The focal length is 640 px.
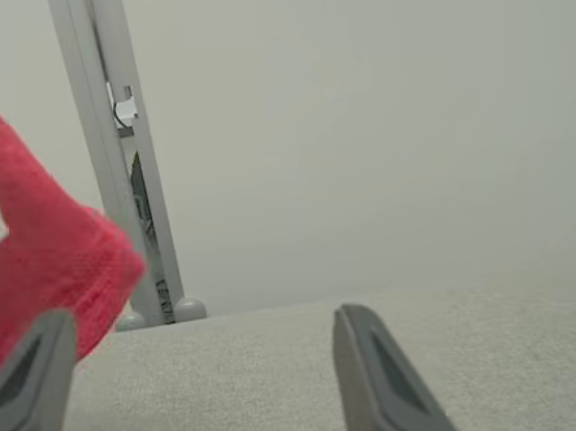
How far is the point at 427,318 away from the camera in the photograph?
42.8 cm

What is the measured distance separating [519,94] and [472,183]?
0.105 metres

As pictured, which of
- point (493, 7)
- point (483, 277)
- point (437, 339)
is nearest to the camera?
point (437, 339)

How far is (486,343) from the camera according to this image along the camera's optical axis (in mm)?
391

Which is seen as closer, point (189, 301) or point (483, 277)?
point (483, 277)

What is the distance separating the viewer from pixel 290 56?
68.9 centimetres

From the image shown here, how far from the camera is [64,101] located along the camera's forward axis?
666 mm

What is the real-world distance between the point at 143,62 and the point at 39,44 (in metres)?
0.108

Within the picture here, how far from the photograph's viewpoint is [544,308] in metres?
0.427

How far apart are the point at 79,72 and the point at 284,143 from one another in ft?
0.760

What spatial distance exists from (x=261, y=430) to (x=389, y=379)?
0.249 m

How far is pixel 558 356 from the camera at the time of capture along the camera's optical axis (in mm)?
371

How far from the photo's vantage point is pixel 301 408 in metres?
0.341

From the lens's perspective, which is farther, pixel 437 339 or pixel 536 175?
pixel 536 175

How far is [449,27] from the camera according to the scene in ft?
2.302

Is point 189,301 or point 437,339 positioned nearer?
point 437,339

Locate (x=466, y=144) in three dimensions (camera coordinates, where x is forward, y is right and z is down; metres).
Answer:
(0.744, 0.192, -0.076)

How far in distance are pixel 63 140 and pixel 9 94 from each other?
72mm

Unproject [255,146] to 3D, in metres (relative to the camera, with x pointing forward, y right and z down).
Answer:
(0.714, -0.038, -0.076)

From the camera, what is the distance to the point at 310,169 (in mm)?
731

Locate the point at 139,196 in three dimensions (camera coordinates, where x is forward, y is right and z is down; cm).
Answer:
(72.0, -17.0, -2.2)

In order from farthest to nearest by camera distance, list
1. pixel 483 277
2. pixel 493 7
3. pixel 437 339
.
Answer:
pixel 493 7, pixel 483 277, pixel 437 339

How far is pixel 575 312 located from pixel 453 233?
0.363m
